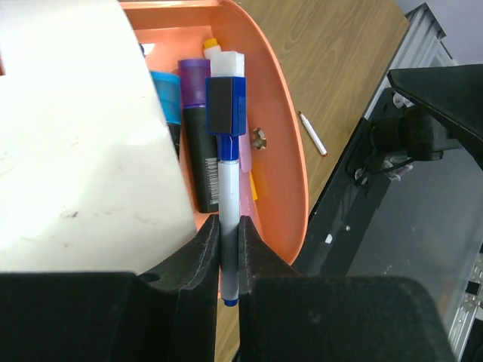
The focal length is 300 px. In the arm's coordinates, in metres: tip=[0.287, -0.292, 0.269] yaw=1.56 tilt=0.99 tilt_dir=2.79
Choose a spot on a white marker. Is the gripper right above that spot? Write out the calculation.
White marker: pixel (304, 120)
Where the gripper would land: (190, 213)
Error right in the picture ≈ 0.239 m
Error up in the picture ≈ 0.133 m
Picture right, in the arm's axes = (cos(yaw), sin(yaw)) = (cos(1.56), sin(1.56)) = (0.011, 1.000)
Picture up, in the arm's axes = (-sin(yaw), cos(yaw)) = (-1.000, 0.011)
Move = error right × picture right + error up × picture up = 0.239 × (0.011, 1.000) + 0.133 × (-1.000, 0.011) = (-0.130, 0.240) m
Goal = tip + move = (0.287, -0.292) + (-0.130, 0.240) = (0.157, -0.052) m
Length of the move = √((-0.130)² + 0.240²) = 0.273 m
Lined up (within 0.02 m)? 0.273 ≥ 0.02, so no
